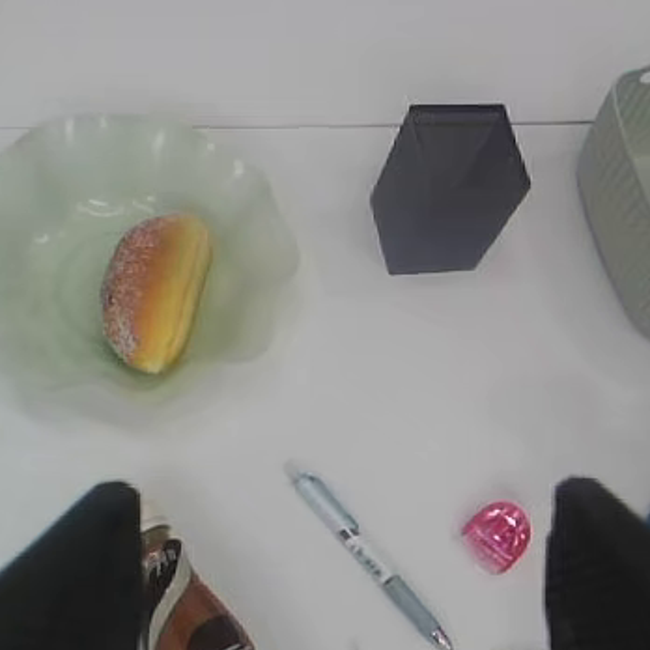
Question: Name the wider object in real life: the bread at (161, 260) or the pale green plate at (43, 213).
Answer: pale green plate

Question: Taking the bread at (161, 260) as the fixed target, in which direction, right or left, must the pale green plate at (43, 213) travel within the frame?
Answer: right

